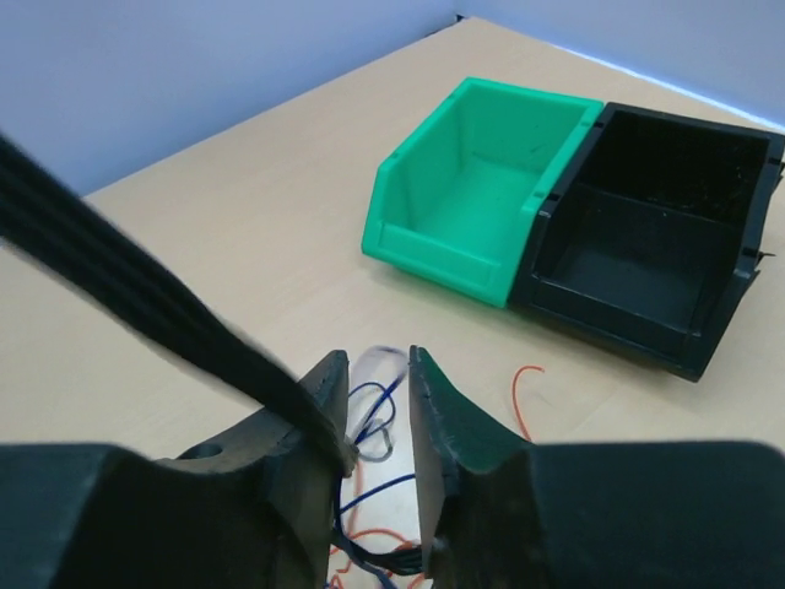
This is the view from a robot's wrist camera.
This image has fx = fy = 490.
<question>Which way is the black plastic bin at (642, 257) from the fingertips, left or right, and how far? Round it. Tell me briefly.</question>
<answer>0.19 metres to the right or so.</answer>
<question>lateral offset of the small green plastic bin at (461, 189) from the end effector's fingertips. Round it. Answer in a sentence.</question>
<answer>I'd say 0.07 metres to the right.</answer>
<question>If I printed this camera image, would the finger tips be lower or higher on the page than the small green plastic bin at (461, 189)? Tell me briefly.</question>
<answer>In the camera image, the finger tips appear lower than the small green plastic bin at (461, 189).</answer>
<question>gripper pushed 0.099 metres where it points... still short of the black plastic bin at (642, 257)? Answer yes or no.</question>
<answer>Yes</answer>
